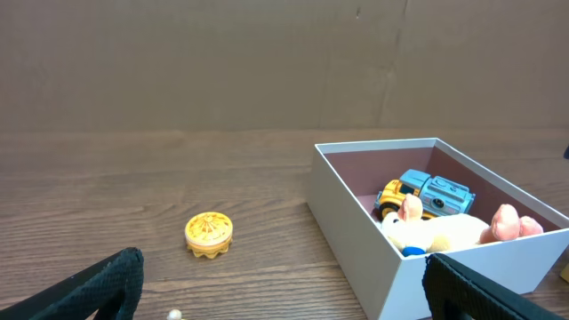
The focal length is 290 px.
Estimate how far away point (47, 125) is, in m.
0.535
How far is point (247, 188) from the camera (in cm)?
43.0
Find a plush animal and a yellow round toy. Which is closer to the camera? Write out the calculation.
Plush animal: pixel (457, 231), depth: about 28.6 cm
Yellow round toy: pixel (210, 226), depth: about 31.8 cm
Compare the depths: 28.6 < 31.8
Answer: plush animal
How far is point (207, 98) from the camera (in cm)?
56.9
